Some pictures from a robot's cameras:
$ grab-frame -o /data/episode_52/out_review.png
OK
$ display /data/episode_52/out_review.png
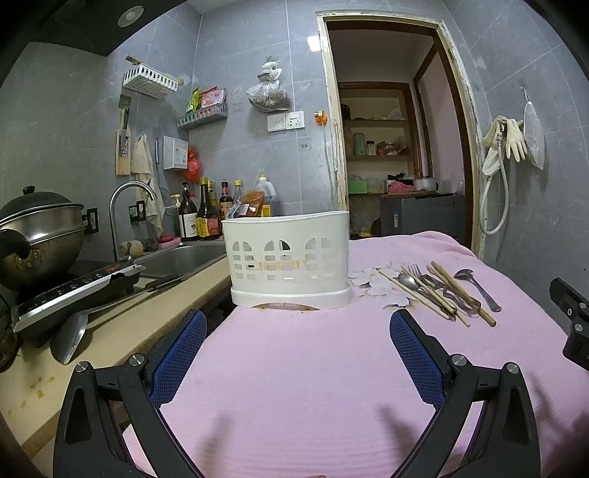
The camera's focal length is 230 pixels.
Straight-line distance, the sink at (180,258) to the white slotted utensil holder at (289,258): 0.710 metres.
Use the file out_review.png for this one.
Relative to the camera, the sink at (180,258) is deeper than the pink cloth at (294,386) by 0.672 metres.
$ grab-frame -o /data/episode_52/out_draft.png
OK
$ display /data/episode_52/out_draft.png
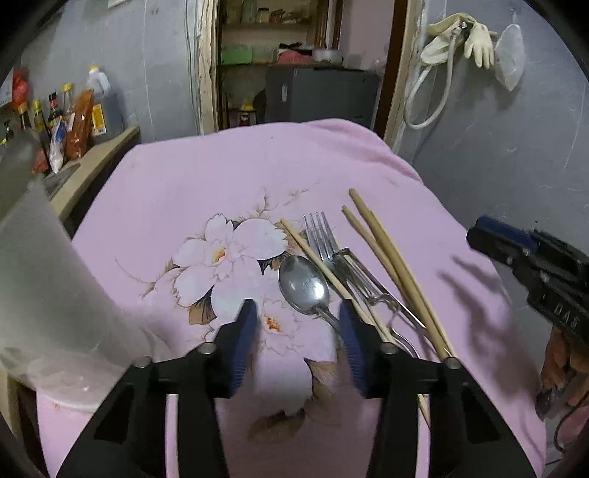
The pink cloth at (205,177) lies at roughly 0.258 metres from the camera.
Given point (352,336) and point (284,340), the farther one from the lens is point (284,340).
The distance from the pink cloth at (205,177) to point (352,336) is 0.250 metres.
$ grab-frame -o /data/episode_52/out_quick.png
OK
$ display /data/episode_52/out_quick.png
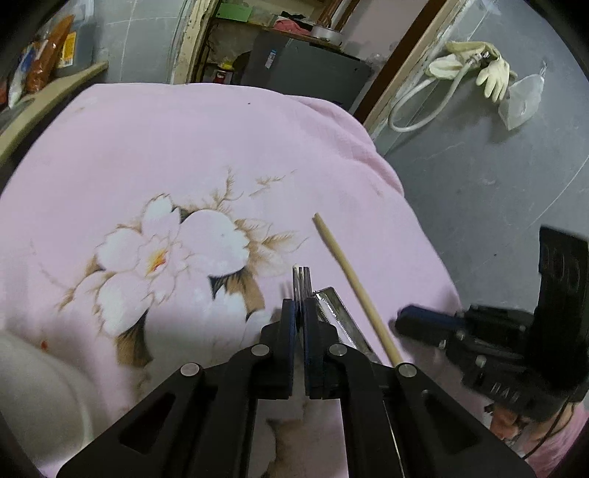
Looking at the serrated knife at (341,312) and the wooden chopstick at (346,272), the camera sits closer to the serrated knife.
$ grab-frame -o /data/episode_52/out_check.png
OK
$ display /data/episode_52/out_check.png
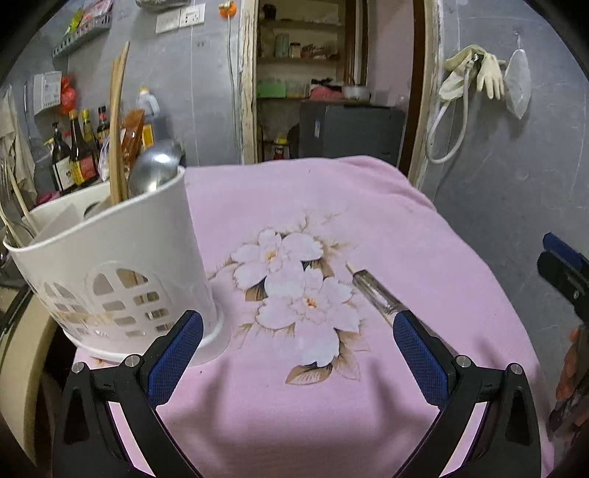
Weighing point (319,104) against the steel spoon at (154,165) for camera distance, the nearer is the steel spoon at (154,165).
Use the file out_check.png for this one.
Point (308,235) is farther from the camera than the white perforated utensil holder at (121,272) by 0.188 metres.
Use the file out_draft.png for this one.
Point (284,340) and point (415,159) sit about 1.009 metres from each other.
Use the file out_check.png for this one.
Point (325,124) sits 1.009 metres from the camera.
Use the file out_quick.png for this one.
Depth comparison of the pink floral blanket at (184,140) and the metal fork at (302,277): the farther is the pink floral blanket.
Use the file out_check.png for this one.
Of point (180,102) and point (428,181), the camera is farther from point (428,181).
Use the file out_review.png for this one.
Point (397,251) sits 0.534 metres from the camera.
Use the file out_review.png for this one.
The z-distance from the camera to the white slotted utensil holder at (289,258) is 0.297 metres.
